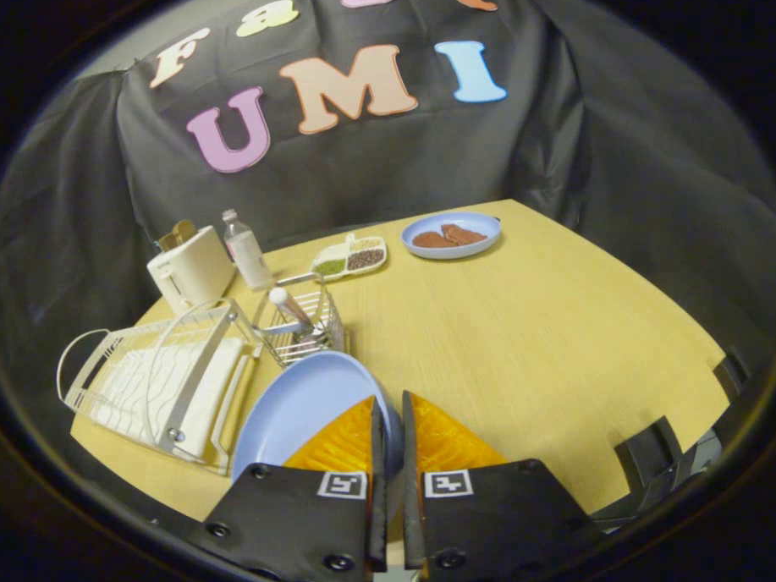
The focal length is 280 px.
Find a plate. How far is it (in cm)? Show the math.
Pixel: (477, 222)
Edge pixels: (402, 239), (500, 231)
Span in the image = √((500 − 402)² + (239 − 231)²) = 98 px
Real span ≈ 19.8 cm
Depth = focal length × real span ÷ span in the image = 280 × 19.8 ÷ 98 = 56.6 cm
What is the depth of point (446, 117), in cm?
62.5
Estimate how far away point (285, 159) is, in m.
0.690
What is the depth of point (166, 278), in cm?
43.1
